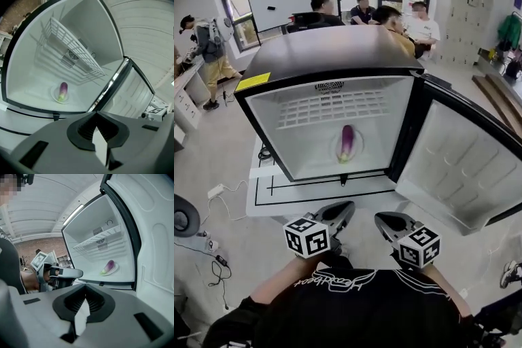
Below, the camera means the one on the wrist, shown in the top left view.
### From this vantage point, how far off is point [66, 59]?
I'd estimate 0.298 meters.

### From this vantage point, how far off is the small white plate near [54, 96]?
I'd estimate 0.250 meters.

### From this vantage point, how far off is point [132, 114]?
I'd estimate 0.263 meters.

### From this vantage point, how far off is point [57, 49]?
I'd estimate 0.243 meters.

### From this vantage point, how far off is point [74, 82]?
I'd estimate 0.420 meters.

### From this vantage point, how far off is point [99, 43]?
I'd estimate 0.256 meters.

### Distance of point [105, 99] from the lens?
Point [105, 99] sits about 0.266 meters away.

### How much is the distance from point [57, 49] to the small white plate near [54, 96]?
roughly 0.262 meters

